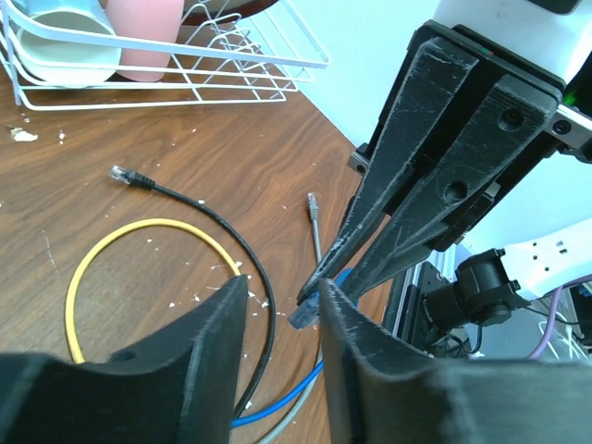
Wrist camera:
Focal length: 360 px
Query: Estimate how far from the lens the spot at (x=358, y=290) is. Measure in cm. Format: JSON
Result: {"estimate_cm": 16.2}
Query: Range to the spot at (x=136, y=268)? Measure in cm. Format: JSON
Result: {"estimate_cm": 33.0}
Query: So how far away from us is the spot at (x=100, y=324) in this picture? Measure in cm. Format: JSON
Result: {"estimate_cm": 29.0}
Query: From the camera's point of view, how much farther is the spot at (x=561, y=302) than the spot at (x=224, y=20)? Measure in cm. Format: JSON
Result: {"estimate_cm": 37.4}
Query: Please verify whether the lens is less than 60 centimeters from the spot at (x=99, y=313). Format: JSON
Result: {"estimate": true}
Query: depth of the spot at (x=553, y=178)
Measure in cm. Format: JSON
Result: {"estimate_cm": 66.3}
